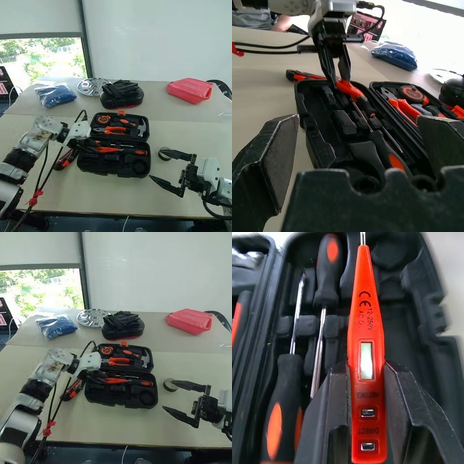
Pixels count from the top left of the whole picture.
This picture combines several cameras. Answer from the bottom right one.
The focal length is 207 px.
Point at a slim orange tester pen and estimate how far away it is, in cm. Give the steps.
Pixel: (363, 361)
Opposite edges: (348, 348), (383, 347)
Apparent span = sqrt((383 - 348)^2 + (348 - 347)^2) = 35 px
Actual span: about 1.7 cm
Depth = focal length * actual span / apparent span = 207 * 1.7 / 35 = 10.1 cm
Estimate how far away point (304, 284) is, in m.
0.200
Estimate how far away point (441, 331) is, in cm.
15.0
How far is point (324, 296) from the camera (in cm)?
17.7
